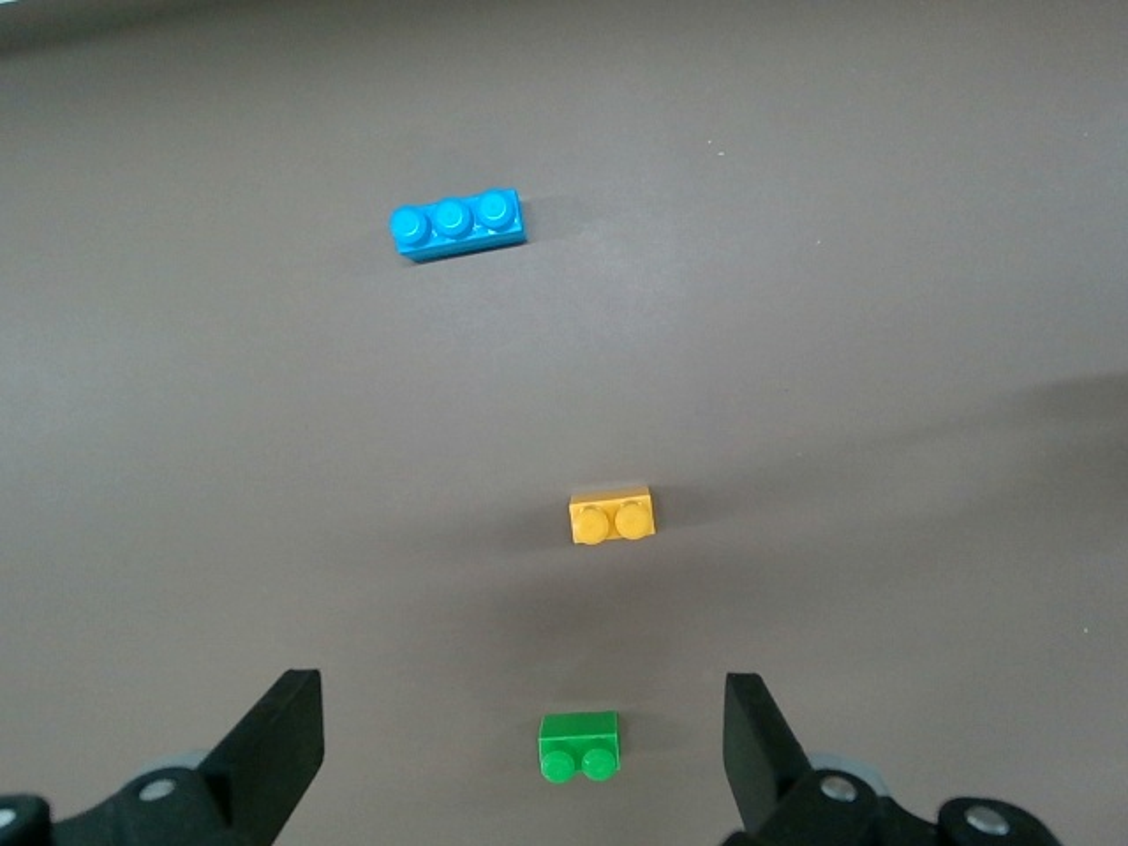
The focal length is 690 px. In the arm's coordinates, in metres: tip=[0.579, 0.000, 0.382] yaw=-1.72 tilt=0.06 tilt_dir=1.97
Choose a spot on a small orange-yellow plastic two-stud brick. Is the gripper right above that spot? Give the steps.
Small orange-yellow plastic two-stud brick: pixel (608, 515)
Spot straight below the gripper: (582, 450)
Error right in the image ≈ 0.021 m
Error up in the image ≈ -0.044 m
Image right, in the arm's axes = (cos(yaw), sin(yaw)) = (cos(-1.72), sin(-1.72)) = (-0.149, -0.989)
Image up, in the arm's axes = (-sin(yaw), cos(yaw)) = (0.989, -0.149)
Move = error right · image right + error up · image up = 0.021 · (-0.149, -0.989) + (-0.044) · (0.989, -0.149) = (-0.047, -0.014) m
Target = tip + move = (0.579, 0.000) + (-0.047, -0.014) = (0.532, -0.014) m
Distance to move = √((-0.047)² + (-0.014)²) = 0.049 m
Lined up (within 0.02 m)? 0.049 ≥ 0.02, so no
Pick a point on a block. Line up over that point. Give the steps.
Block: pixel (448, 228)
Spot straight below the gripper: (582, 450)
Error right in the image ≈ -0.092 m
Error up in the image ≈ 0.169 m
Image right, in the arm's axes = (cos(yaw), sin(yaw)) = (cos(-1.72), sin(-1.72)) = (-0.149, -0.989)
Image up, in the arm's axes = (-sin(yaw), cos(yaw)) = (0.989, -0.149)
Move = error right · image right + error up · image up = -0.092 · (-0.149, -0.989) + 0.169 · (0.989, -0.149) = (0.181, 0.066) m
Target = tip + move = (0.579, 0.000) + (0.181, 0.066) = (0.760, 0.066) m
Distance to move = √(0.181² + 0.066²) = 0.193 m
Lined up before the move (within 0.02 m)? 0.193 ≥ 0.02, so no
